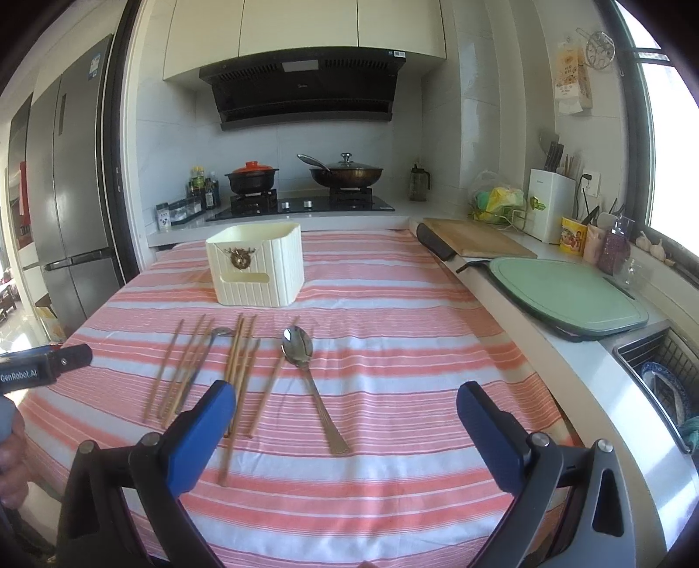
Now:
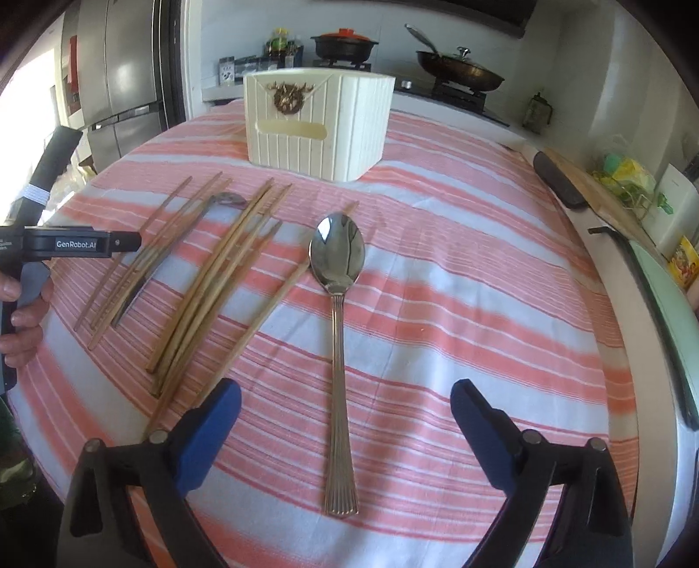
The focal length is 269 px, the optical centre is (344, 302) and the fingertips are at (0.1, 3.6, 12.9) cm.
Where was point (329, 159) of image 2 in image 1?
[274, 293]
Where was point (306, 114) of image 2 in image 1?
[253, 267]
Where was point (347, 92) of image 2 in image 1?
[275, 248]
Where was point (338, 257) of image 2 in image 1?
[299, 348]
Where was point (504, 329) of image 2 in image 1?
[401, 354]
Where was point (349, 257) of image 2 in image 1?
[304, 346]
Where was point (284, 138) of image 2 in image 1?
[241, 285]
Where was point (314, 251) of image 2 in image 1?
[285, 348]
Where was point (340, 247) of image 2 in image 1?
[298, 343]
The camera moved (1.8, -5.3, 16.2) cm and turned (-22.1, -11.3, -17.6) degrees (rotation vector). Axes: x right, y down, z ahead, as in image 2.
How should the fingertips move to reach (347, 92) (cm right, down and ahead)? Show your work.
In image 1: (275, 248)
Lens distortion: too large to triangulate
Estimated depth ≈ 19.7 cm
Right of the camera ≈ 0.3 cm
Down from the camera ≈ -19.8 cm
Offset = (right, down, depth) - fingertips = (0.3, -19.8, 19.7) - (0.1, 3.6, 12.9) = (0.2, -23.4, 6.8) cm
Between the fingers? no
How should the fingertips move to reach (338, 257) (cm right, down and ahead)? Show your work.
In image 1: (299, 348)
Lens distortion: small
With the camera's turn undone = (299, 348) rotated by (22.1, 11.3, 17.6) degrees = (356, 237)
Disparity in y = 237 - 257 = -20 px
Pixels from centre = 237 - 302 = -65 px
Depth = (focal length · move down - pixels from centre · move ahead) / disparity = (269 · (-5.3) - (-65) · 16.2) / (-20) = (-1425.7 - (-1053)) / (-20) = -372.7 / (-20) = 18.6 cm
Right of the camera = (x - centre x) · depth / focal length = (338 - 344) · 18.6 / 269 = -0.4 cm
Down from the camera = (y - centre y) · depth / focal length = (257 - 302) · 18.6 / 269 = -3.1 cm
Offset = (right, down, depth) - fingertips = (-0.4, -3.1, 18.6) - (0.1, 3.6, 12.9) = (-0.5, -6.7, 5.7) cm
Between the fingers? no
